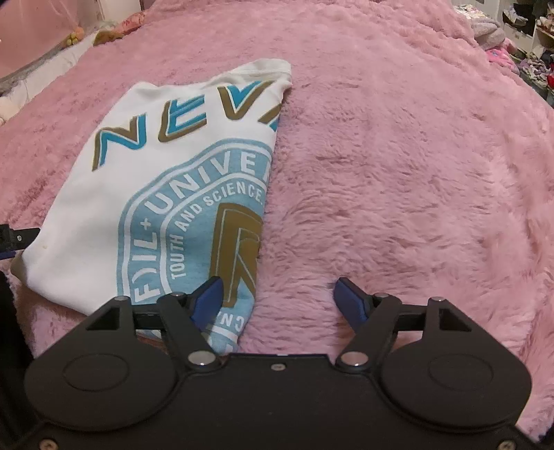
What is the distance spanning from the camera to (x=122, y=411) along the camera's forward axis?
0.034 m

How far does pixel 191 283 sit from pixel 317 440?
13.7 cm

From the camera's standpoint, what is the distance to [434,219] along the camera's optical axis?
0.161m

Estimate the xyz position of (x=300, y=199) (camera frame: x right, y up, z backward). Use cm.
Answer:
(1.6, 2.0, -18.6)

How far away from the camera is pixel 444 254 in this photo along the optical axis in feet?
0.483

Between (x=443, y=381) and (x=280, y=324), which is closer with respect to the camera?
(x=443, y=381)

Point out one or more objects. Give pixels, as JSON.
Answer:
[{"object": "folded shirt", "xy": [155, 193]}]

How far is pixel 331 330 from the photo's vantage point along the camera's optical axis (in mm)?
140

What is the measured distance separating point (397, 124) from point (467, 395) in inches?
9.76

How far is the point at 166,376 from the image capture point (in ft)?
0.157

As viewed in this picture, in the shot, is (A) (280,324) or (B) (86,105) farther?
(B) (86,105)

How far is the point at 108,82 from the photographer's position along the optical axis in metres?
0.407

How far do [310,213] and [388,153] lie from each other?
0.092 metres

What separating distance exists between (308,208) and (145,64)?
529 millimetres

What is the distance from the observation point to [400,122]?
22.6 centimetres

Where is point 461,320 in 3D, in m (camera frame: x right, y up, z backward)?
(0.063, -0.032, -0.069)

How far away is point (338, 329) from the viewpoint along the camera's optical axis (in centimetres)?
14.0

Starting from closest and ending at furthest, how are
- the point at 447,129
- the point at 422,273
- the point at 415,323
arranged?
1. the point at 415,323
2. the point at 422,273
3. the point at 447,129
